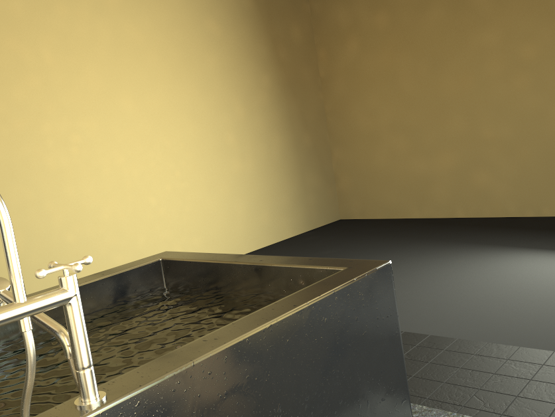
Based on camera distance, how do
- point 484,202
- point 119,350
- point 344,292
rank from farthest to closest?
point 484,202 → point 119,350 → point 344,292

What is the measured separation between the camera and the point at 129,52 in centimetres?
496

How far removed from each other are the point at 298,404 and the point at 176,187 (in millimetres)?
4086

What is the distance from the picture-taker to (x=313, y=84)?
6.74m

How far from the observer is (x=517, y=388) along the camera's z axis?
2.37m

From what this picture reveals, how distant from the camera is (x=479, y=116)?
5.64 m

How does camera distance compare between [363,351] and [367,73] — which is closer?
[363,351]

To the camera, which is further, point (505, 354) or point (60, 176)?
point (60, 176)

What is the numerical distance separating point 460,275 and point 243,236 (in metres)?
2.46

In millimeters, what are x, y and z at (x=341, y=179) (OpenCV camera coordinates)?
(761, -341, 6919)

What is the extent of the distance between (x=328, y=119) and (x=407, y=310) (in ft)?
12.3

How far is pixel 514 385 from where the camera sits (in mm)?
2397

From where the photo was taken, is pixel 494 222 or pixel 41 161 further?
pixel 494 222

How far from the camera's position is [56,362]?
164cm

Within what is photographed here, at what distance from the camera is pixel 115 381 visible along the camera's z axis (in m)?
1.12

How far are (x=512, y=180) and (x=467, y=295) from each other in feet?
7.81

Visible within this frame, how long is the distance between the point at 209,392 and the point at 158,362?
0.38 ft

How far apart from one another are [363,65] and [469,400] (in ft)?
15.4

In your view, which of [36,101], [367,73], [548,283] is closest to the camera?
[548,283]

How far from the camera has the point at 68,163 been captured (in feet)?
15.0

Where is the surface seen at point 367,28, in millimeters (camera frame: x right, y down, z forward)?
(978, -1945, 6270)

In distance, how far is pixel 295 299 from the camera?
146 cm

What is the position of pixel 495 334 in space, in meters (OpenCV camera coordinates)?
(1.09, 0.63, 2.94)
